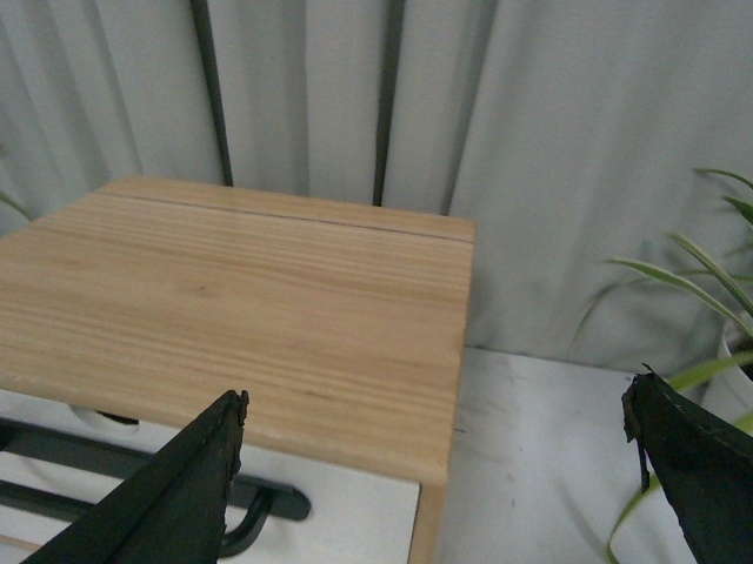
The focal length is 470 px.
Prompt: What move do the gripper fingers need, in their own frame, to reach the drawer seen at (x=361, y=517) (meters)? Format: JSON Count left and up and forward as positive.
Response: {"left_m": 0.02, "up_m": -0.15, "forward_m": 0.07}

